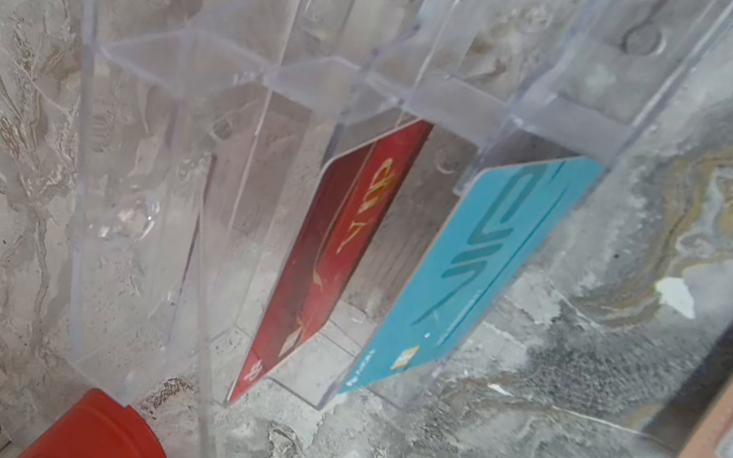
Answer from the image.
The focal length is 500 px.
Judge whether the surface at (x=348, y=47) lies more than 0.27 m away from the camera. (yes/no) No.
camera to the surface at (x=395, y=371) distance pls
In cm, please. 18.8
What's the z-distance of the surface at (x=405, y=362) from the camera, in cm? 18.7
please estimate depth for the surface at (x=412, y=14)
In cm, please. 16.4
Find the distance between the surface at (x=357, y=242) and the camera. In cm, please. 15.9
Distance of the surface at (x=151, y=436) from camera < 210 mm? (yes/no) No.
